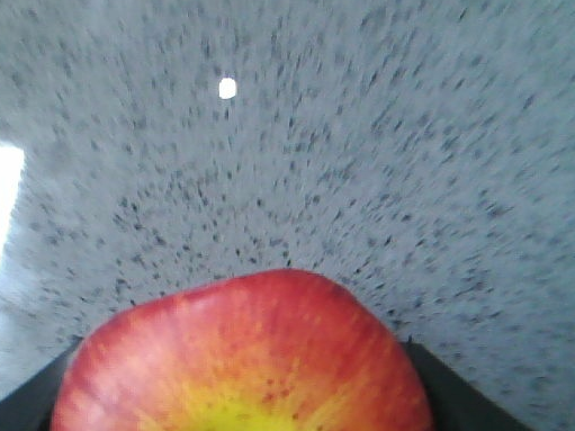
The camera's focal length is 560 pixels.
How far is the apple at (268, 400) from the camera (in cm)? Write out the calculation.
Physical size ≈ 5.7 cm
Endpoints: (56, 400), (425, 400)
Size in the image = 425 − 56 = 369 px
Distance from the camera = focal length × physical size ÷ size in the image = 560 × 5.7 ÷ 369 = 8.7 cm
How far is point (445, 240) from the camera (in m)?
0.18
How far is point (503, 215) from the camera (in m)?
0.18
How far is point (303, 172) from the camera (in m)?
0.19
